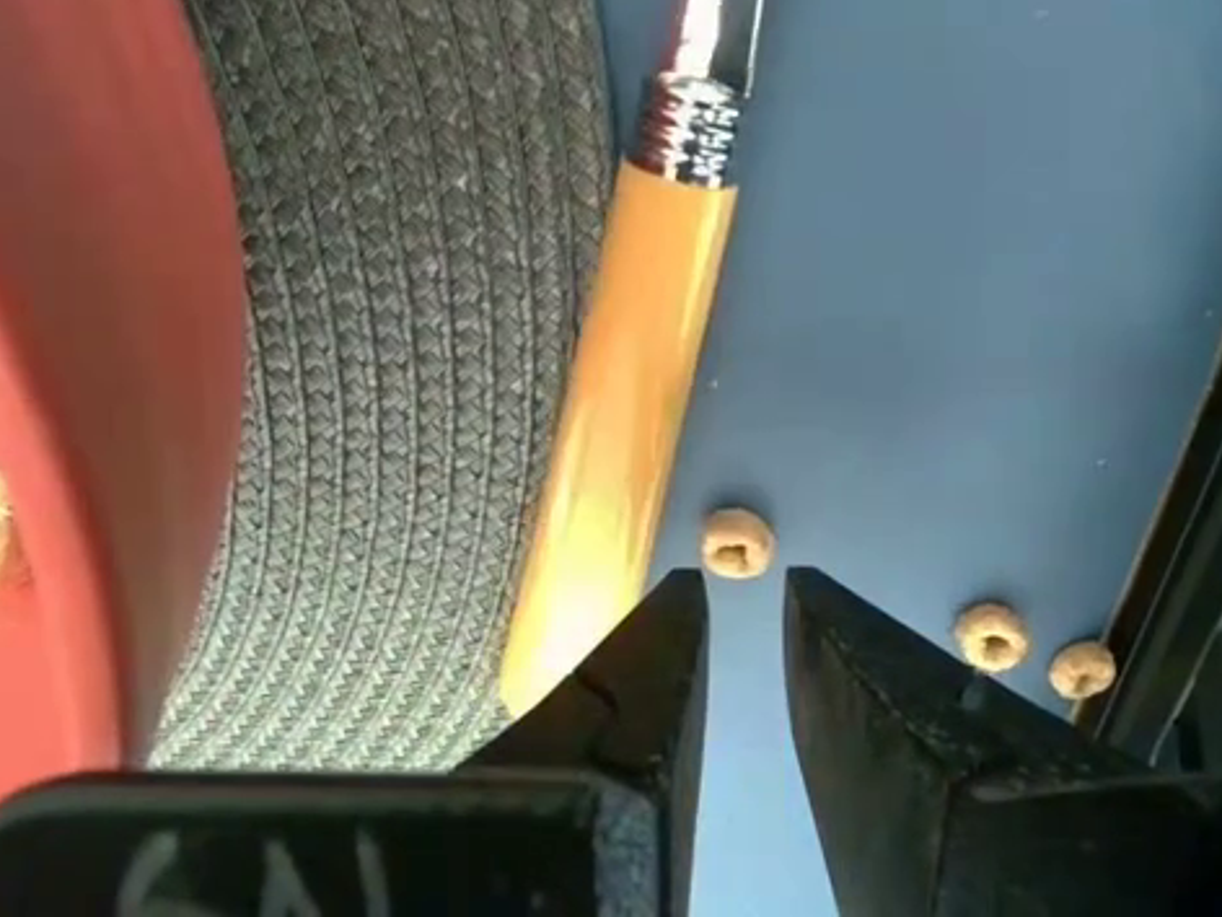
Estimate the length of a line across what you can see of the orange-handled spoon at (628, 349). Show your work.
Actual span ≈ 1.5 cm
Endpoints: (580, 338), (698, 366)
Span in pixels = √((698 − 580)² + (366 − 338)²) = 121 px
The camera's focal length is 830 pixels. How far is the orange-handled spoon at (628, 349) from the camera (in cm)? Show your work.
Depth = focal length × actual span ÷ span in pixels = 830 × 1.5 ÷ 121 = 10.3 cm
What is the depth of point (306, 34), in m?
0.087
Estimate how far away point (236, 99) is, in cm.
8.8
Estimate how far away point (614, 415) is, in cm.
10.5
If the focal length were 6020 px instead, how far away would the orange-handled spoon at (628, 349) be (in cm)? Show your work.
Depth = focal length × actual span ÷ span in pixels = 6020 × 1.5 ÷ 121 = 74.6 cm
